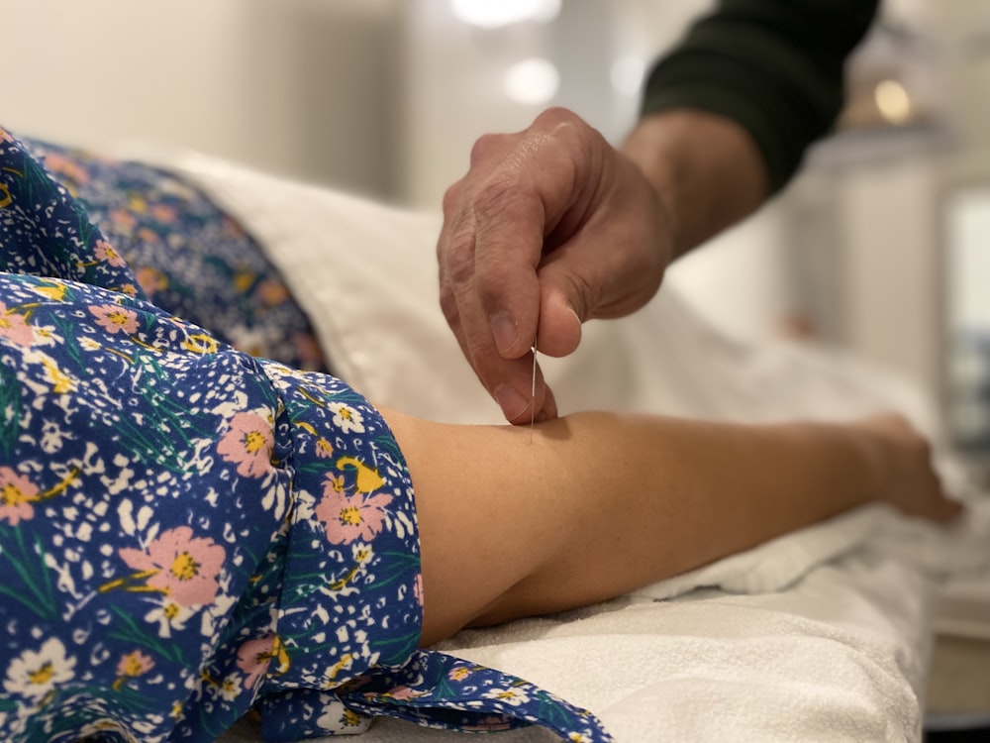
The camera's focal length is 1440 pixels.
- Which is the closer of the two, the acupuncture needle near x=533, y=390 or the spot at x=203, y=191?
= acupuncture needle near x=533, y=390
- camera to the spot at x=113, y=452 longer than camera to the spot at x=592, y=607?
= No.
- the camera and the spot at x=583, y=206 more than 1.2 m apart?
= No.
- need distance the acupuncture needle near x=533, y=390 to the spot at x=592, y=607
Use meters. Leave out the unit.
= 0.092
